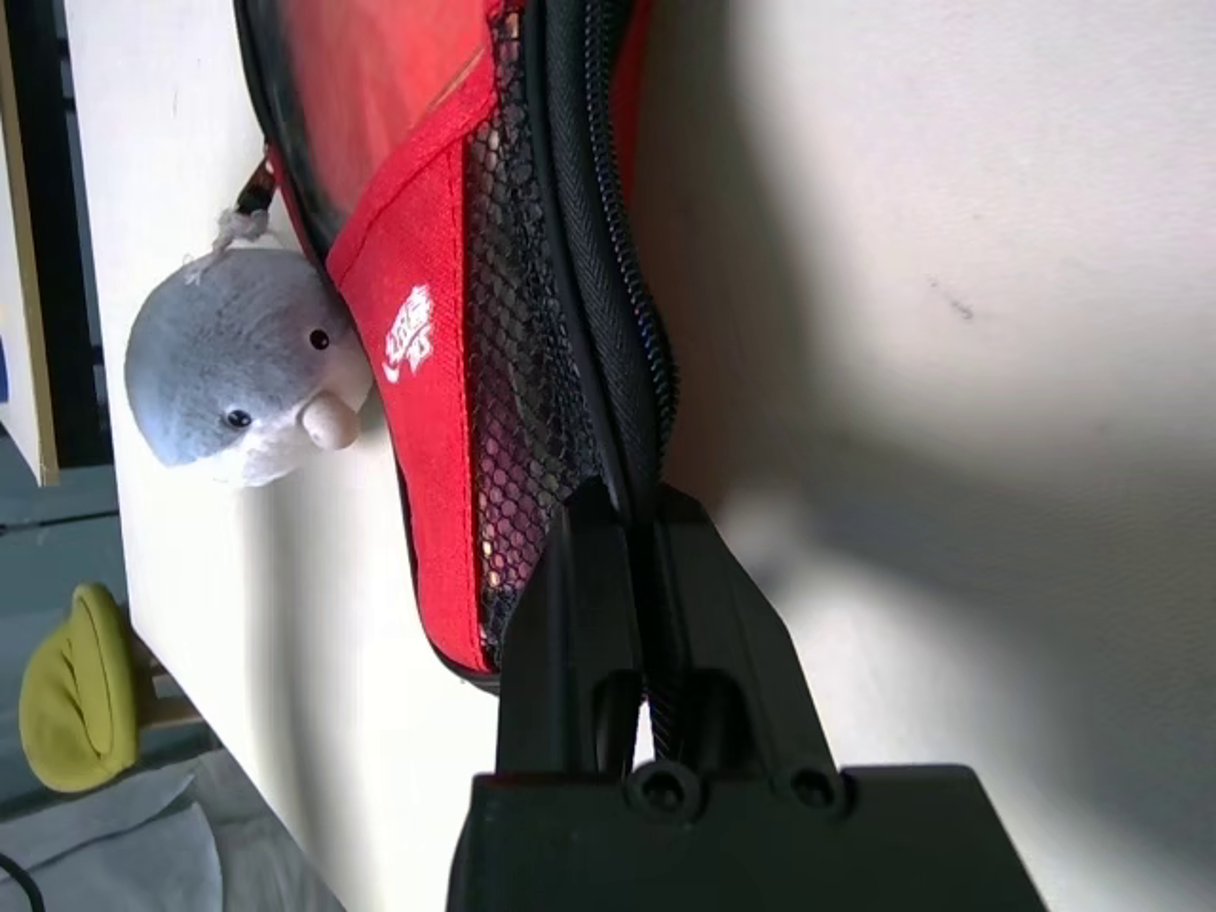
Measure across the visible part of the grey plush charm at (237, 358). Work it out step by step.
Physical size ~ 6.8 cm
Opposite edges: (193, 262), (289, 471)
Size in the image = sqrt((289 - 193)**2 + (471 - 262)**2) = 230 px
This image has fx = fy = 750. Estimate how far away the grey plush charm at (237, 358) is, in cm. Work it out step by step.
Depth = focal length * physical size / size in the image = 750 * 6.8 / 230 = 22.2 cm
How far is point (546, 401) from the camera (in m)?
0.139
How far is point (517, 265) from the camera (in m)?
0.133
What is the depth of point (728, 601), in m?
0.097
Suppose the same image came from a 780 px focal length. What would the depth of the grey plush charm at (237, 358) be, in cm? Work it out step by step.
Depth = focal length * physical size / size in the image = 780 * 6.8 / 230 = 23.1 cm
